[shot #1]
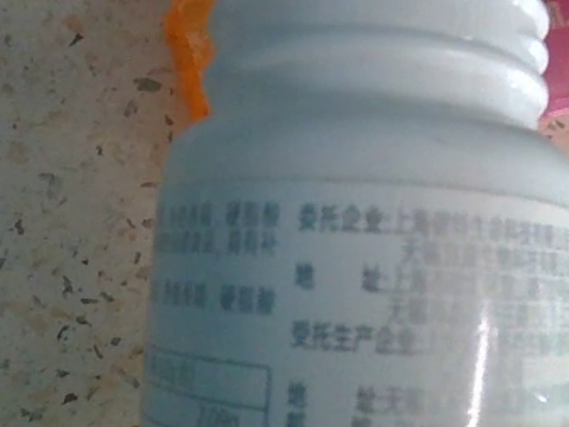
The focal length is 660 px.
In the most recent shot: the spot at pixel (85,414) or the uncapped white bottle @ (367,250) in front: The uncapped white bottle @ (367,250).
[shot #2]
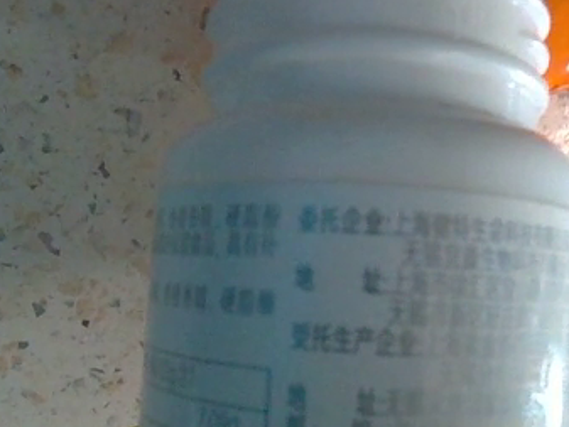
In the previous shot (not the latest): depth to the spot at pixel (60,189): 13.1 centimetres.
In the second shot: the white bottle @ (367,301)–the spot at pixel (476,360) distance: 1.1 centimetres.
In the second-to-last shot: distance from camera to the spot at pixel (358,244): 5.4 centimetres.
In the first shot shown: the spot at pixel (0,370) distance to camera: 12.8 centimetres.
